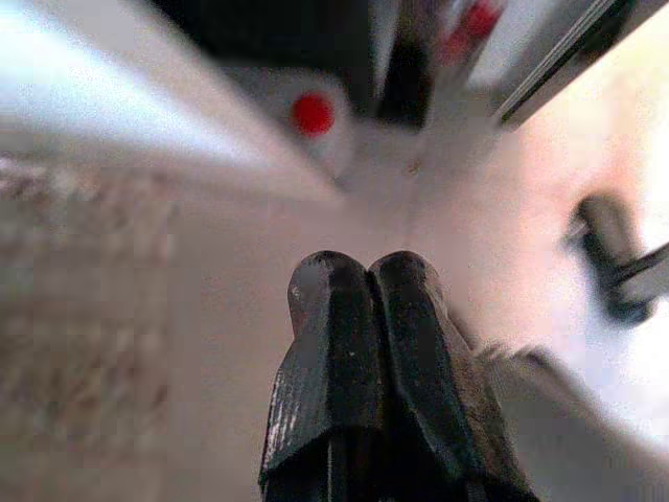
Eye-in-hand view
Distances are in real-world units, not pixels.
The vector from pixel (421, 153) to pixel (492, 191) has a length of 119 millimetres.
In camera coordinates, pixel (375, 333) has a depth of 68 millimetres.
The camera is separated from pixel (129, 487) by 754 millimetres.
